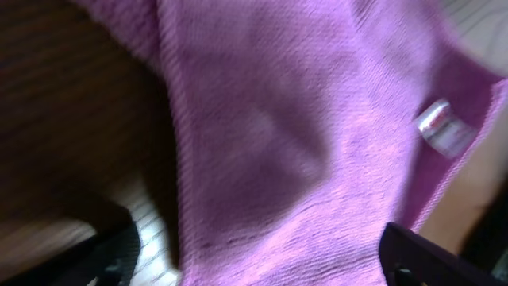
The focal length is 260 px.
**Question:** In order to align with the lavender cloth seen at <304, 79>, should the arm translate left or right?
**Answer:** Right.

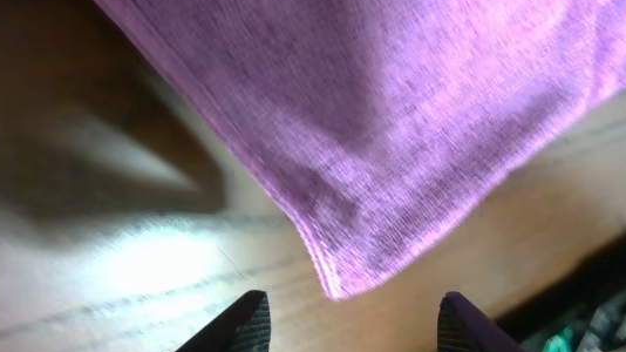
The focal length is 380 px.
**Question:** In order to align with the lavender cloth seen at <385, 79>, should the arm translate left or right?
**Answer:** Right.

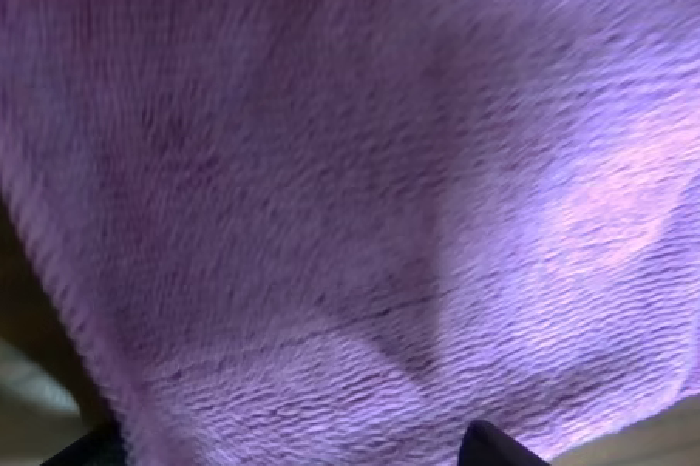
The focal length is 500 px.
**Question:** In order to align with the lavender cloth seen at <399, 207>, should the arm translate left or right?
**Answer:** Right.

